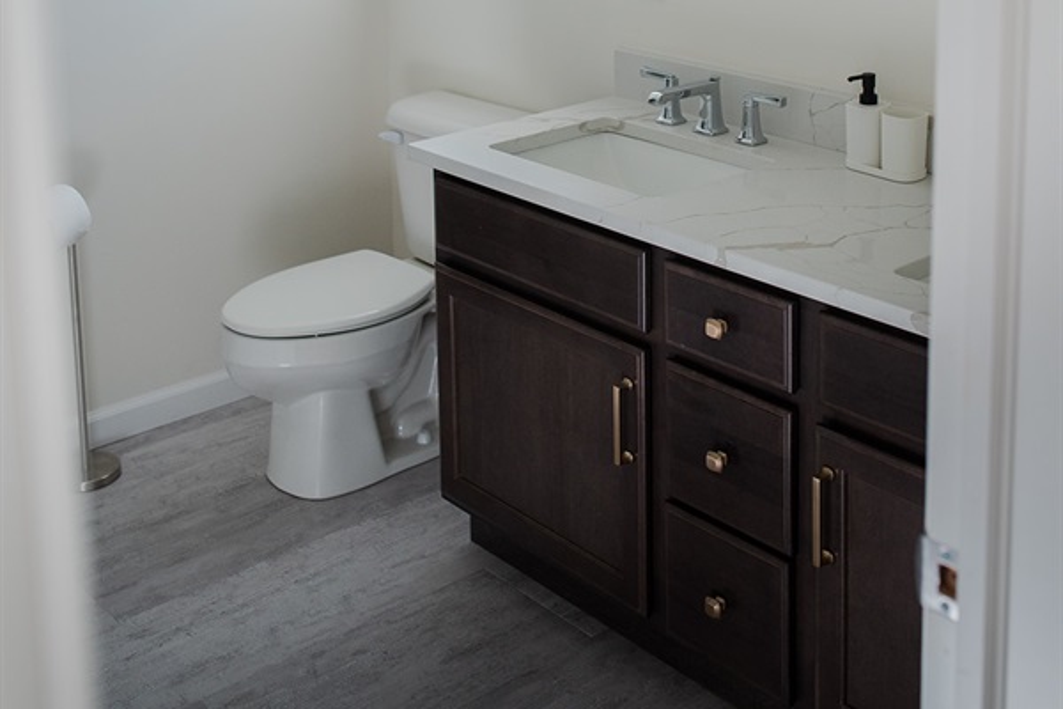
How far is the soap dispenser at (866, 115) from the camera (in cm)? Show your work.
Edges: (865, 71), (862, 170)
True size ≈ 15.8 cm
Size in the image = √((865 - 862)² + (170 - 71)²) = 99 px
Focal length ≈ 1540 px
Distance = focal length × true size / size in the image = 1540 × 15.8 / 99 = 245.8 cm
